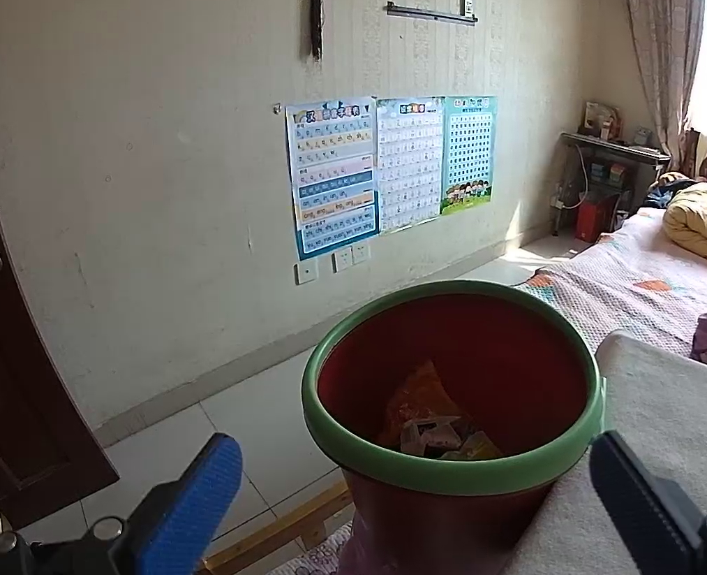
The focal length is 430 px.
depth margin the spot at (525,263) over the spot at (437,54) (feet): 2.5
the spot at (420,5) z-depth (feet): 4.9
the spot at (525,263) / the spot at (437,54) distance (feet): 4.4
shallower of the spot at (159,316) and the spot at (554,219): spot at (159,316)
distance the spot at (270,110) to the spot at (159,316) (feet): 2.5
depth offset the spot at (648,137) relative to the spot at (270,110) (feet): 3.1
